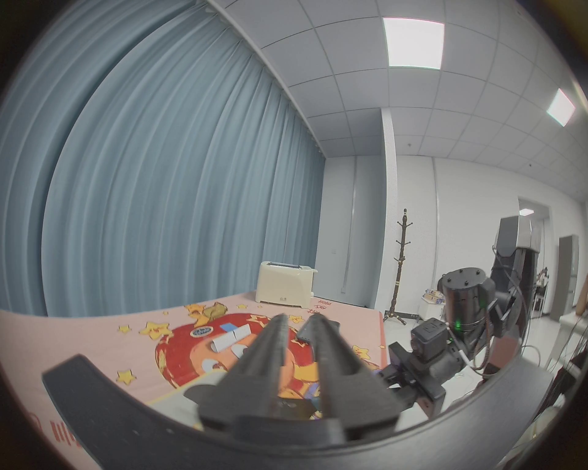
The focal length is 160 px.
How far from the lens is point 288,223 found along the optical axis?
6.606 feet

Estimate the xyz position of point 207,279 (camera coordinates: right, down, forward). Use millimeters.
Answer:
(-625, 326, 1047)

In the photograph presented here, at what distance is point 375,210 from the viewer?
8.634 ft

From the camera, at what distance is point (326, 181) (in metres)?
3.106

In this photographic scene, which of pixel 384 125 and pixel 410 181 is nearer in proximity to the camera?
pixel 384 125

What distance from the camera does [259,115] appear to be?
1.345 meters

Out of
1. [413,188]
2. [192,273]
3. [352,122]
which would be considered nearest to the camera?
[192,273]

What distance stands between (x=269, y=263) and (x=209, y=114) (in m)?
1.140

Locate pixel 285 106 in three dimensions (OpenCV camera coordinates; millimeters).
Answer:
(-102, -1663, 1710)

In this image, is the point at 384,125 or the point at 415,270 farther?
the point at 415,270

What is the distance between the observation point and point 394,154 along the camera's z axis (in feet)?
5.004

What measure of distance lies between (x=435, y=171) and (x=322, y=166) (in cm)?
217.5

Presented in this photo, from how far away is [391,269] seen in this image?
1.471 m

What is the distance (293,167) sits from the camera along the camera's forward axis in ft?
6.640

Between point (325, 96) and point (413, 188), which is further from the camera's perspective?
point (413, 188)

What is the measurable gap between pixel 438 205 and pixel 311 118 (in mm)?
2546

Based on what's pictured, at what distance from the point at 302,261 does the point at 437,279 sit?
2274mm

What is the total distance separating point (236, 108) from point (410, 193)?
9.251 ft

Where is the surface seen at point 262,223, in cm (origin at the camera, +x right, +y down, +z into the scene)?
(-30.4, -10.8, 157.0)

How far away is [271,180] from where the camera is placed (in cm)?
163.2

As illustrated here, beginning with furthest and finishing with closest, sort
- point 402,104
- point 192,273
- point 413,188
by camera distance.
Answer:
point 413,188 → point 402,104 → point 192,273

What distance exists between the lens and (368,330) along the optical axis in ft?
1.465

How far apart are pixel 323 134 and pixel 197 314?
2961 millimetres
